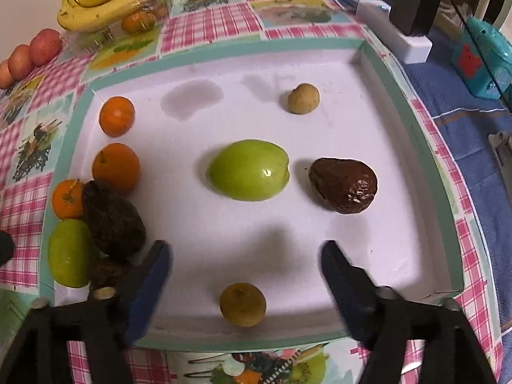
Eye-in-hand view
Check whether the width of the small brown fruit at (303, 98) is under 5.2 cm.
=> Yes
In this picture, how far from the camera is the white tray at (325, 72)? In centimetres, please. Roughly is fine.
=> 21 cm
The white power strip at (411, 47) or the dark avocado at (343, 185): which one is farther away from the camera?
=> The white power strip
